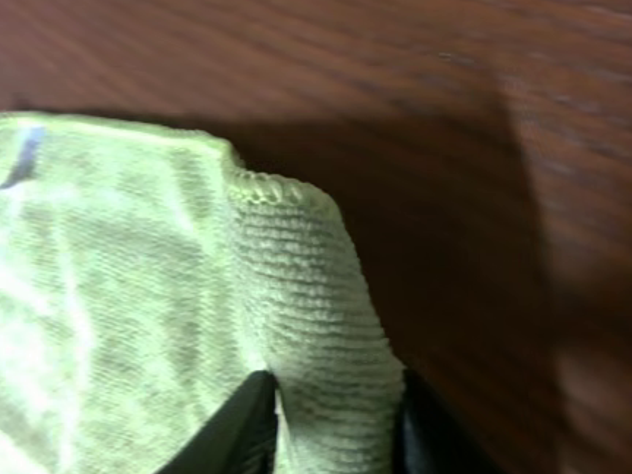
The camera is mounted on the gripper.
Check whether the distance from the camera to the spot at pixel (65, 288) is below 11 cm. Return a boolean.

False

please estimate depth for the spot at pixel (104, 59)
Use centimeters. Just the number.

16.8

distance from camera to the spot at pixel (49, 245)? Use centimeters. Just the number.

18.8

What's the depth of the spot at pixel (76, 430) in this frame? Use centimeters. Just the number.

18.5

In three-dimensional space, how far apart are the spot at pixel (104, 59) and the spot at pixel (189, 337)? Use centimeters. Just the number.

10.3

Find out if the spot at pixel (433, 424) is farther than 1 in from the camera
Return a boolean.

True

